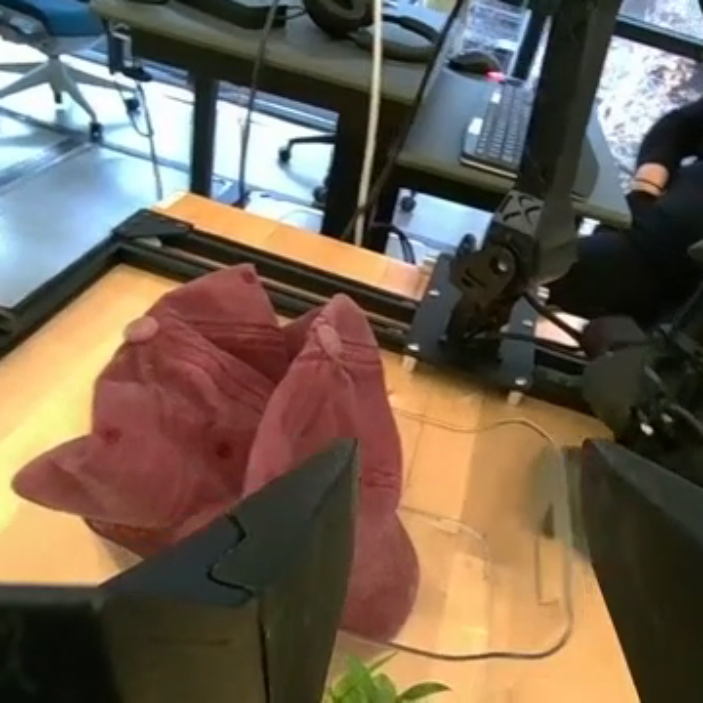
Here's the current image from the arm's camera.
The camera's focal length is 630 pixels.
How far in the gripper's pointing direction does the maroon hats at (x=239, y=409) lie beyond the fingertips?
Still 7.3 inches.
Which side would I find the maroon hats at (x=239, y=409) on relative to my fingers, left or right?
Left, judging by the image.
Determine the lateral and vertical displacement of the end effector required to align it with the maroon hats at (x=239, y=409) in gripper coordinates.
It's 3.5 inches left and 2.9 inches down.
